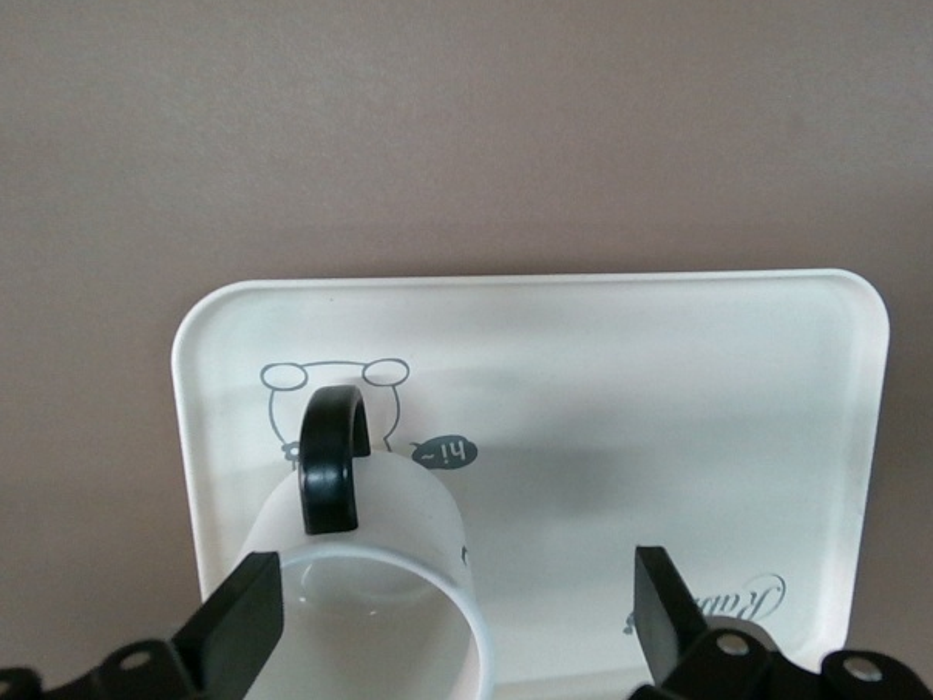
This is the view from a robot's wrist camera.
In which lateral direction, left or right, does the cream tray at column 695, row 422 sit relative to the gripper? Right, that's it.
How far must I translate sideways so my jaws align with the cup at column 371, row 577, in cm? Just about 4.7 cm left.
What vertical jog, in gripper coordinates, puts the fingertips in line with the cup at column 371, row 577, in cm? It's 5.4 cm down.
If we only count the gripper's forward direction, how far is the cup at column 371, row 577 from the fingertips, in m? It's 0.098 m.
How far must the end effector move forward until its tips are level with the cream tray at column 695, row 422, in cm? 11.4 cm along the approach axis.
